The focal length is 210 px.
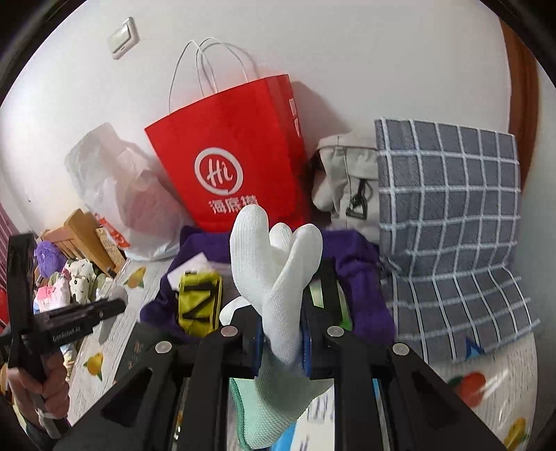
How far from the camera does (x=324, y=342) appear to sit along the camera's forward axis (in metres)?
0.075

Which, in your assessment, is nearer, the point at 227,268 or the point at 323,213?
the point at 227,268

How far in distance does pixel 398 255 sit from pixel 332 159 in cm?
15.8

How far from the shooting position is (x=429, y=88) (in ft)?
0.789

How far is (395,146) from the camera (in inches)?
7.97

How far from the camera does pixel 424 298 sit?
0.749ft

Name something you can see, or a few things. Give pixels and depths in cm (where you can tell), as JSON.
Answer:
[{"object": "pale green cuff", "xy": [267, 408]}, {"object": "grey checked cushion", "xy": [452, 226], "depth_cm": 21.5}, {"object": "beige fabric bag", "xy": [348, 180], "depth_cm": 30.2}]

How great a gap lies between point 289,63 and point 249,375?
0.397 metres

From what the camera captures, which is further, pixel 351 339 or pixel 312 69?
pixel 312 69

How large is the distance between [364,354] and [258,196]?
0.296 metres

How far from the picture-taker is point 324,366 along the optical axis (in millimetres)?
64

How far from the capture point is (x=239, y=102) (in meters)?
0.232

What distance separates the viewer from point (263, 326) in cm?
8.7

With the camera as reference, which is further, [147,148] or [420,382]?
[147,148]

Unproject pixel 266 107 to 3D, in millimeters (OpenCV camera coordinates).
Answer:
(-21, -162, 234)

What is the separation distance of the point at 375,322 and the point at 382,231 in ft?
0.355

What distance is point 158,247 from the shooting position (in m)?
0.404

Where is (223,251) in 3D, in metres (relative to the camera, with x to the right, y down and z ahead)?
(-0.112, 0.029, 0.391)
